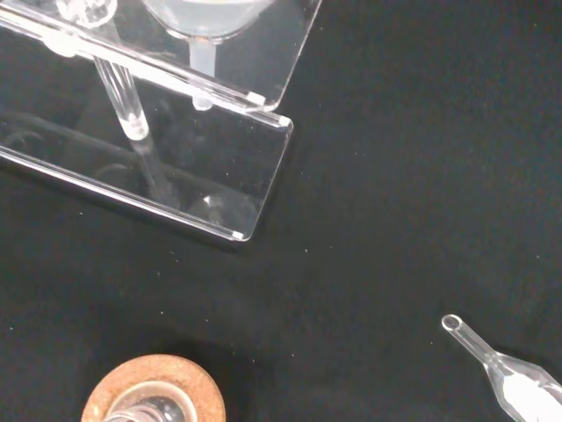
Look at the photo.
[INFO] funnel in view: Yes
